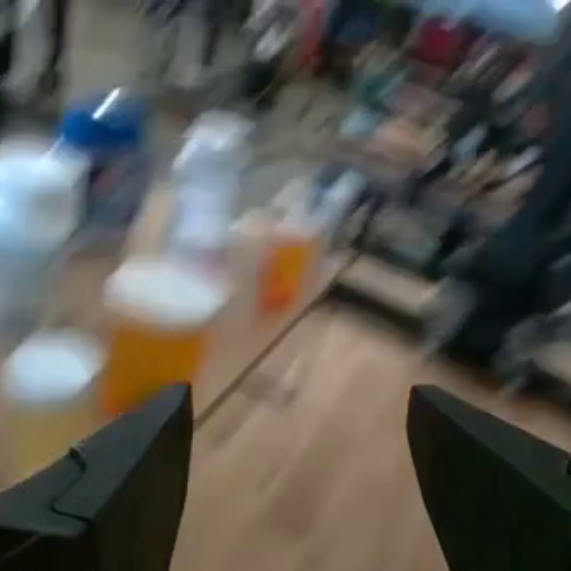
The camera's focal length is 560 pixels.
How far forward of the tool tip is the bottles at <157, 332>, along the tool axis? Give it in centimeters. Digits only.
9.8
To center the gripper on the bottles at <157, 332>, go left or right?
left
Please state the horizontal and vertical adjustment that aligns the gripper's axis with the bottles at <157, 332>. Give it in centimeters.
4.9 left, then 2.3 down
